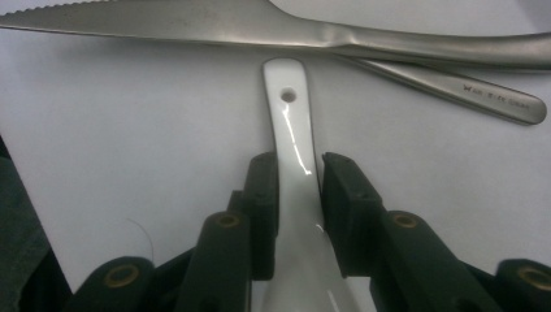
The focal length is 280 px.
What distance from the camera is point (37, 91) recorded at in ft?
0.372

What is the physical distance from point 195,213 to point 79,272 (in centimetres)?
4.8

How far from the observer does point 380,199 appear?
0.231 ft

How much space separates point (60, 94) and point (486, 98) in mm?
177

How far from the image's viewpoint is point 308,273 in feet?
0.287

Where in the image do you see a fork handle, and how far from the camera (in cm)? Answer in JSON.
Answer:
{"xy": [468, 91], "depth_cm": 11.8}

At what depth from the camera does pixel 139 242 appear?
10.8 cm

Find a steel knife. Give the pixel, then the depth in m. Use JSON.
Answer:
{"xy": [195, 22], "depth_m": 0.103}

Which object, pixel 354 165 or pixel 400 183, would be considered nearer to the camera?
pixel 354 165

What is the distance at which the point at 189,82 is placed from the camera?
0.117 m

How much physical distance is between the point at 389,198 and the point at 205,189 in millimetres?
74

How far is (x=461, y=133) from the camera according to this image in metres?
0.119

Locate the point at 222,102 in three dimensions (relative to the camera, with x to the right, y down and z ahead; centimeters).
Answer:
(-2.1, -2.2, 11.6)

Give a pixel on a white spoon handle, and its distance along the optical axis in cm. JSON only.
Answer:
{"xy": [293, 130], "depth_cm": 9.5}

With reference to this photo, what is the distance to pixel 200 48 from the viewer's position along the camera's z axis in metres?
0.119

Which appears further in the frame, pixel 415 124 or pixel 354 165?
pixel 415 124

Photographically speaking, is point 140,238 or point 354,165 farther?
point 140,238

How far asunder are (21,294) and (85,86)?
11.6 cm

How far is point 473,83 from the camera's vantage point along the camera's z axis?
0.386ft

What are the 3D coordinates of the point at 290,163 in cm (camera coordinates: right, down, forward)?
(0.5, 0.2, 9.2)
